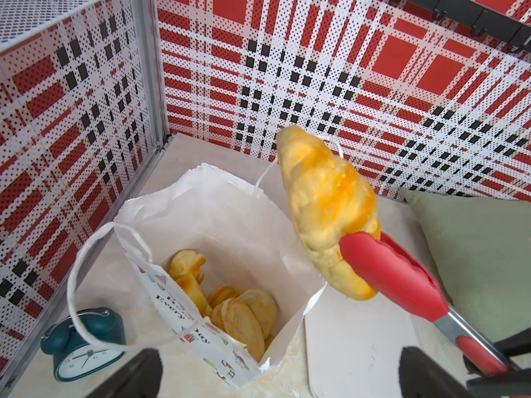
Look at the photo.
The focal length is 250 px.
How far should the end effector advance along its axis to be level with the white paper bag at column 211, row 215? The white paper bag at column 211, row 215 is 27.7 centimeters ahead.
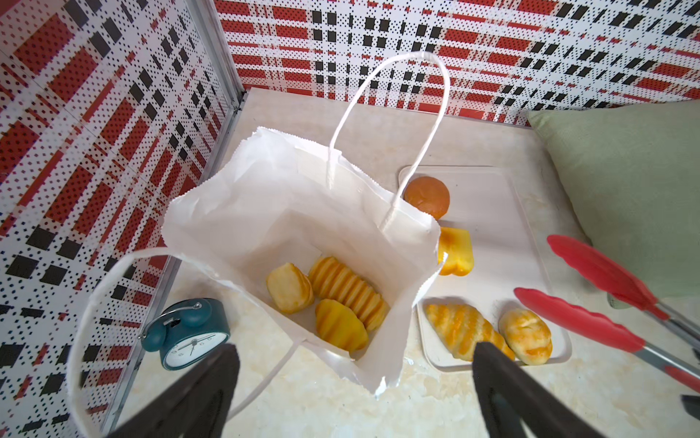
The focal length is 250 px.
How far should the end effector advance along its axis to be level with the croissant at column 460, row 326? The croissant at column 460, row 326 is 21.2 centimeters ahead.
